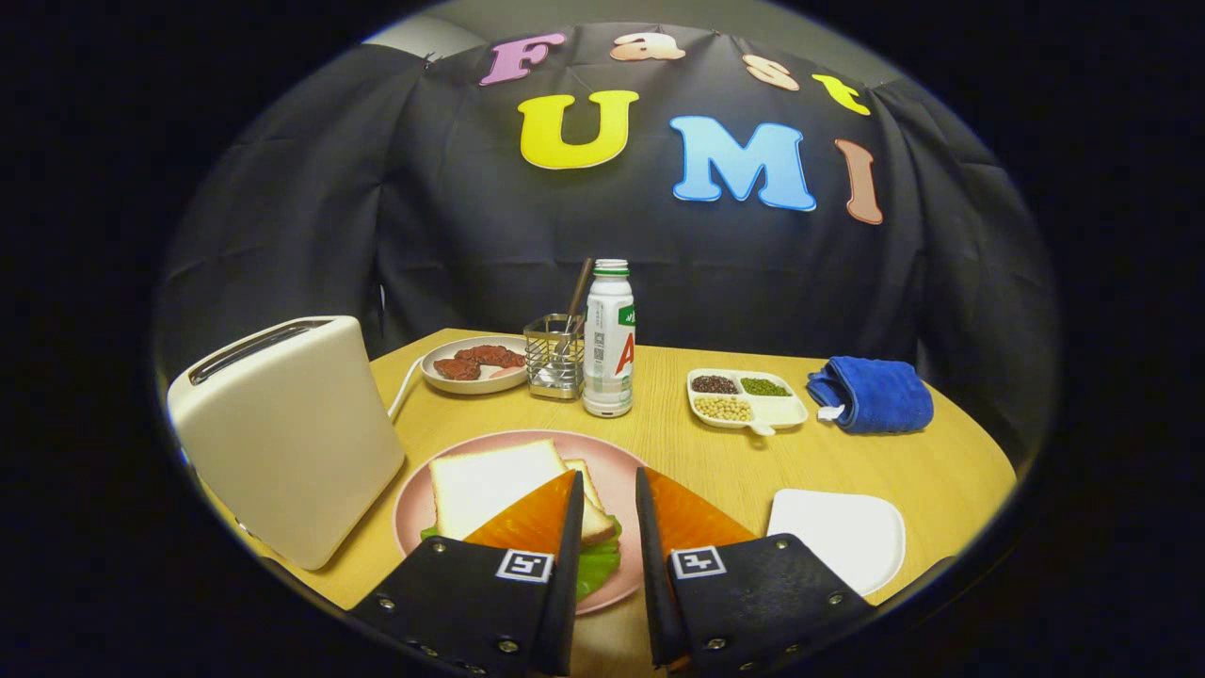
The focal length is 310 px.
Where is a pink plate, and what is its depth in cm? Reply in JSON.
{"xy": [616, 454], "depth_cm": 26.6}
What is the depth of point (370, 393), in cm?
19.2
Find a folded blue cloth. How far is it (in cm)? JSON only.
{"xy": [872, 394], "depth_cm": 29.7}
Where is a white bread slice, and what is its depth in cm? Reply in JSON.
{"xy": [486, 485], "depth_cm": 14.7}
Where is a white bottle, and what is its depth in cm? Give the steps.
Location: (609, 340)
Endpoints: (583, 337), (634, 339)
Span in pixels = √((634 − 583)² + (339 − 337)²) = 51 px
True span ≈ 5.7 cm
Depth = focal length × true span ÷ span in pixels = 310 × 5.7 ÷ 51 = 34.6 cm
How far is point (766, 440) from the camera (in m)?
0.316
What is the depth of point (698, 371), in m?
0.470
